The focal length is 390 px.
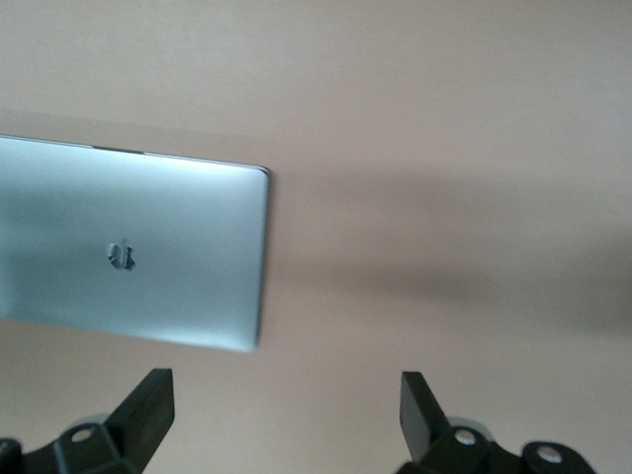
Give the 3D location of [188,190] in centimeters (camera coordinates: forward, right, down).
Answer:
(39.7, -12.9, -4.7)

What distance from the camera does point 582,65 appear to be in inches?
13.86

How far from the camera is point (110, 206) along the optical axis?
1.331ft

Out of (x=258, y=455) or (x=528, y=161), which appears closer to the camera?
(x=528, y=161)

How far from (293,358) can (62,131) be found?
346 millimetres

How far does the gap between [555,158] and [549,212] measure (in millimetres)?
54

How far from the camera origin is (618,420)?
0.467 m

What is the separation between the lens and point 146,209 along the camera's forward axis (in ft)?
1.328

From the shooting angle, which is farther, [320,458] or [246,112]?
[320,458]

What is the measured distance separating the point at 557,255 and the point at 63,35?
1.756 ft

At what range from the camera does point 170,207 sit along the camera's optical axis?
0.403 m

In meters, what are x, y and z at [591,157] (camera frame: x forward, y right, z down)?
(0.376, 0.267, -0.077)

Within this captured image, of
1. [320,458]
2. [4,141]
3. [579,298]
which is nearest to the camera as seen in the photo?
[4,141]

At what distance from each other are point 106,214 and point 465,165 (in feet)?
1.213

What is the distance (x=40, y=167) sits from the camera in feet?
1.304

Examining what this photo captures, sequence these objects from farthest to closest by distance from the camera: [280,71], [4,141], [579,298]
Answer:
1. [579,298]
2. [4,141]
3. [280,71]

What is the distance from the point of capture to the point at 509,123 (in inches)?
14.56

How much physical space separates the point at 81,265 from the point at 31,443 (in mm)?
290

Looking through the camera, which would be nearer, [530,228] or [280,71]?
[280,71]

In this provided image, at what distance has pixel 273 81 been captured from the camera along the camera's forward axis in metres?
0.369

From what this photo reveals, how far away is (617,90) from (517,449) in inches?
16.64

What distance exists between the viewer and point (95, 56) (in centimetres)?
37.0

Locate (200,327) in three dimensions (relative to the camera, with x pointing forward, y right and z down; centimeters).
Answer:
(44.6, -13.2, 10.3)
